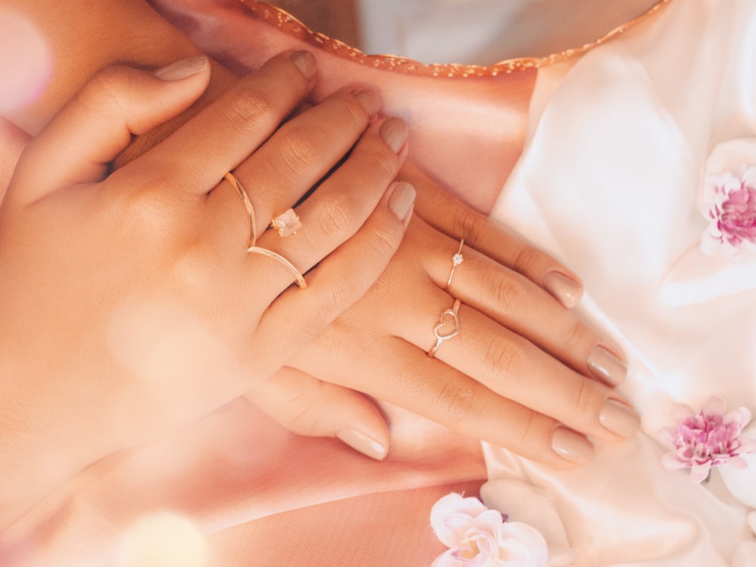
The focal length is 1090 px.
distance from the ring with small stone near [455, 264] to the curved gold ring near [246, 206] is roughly six centimetres
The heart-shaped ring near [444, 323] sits thirty centimetres from the camera.
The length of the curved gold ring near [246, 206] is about two centimetres.
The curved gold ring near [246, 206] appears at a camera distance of twenty-seven centimetres.
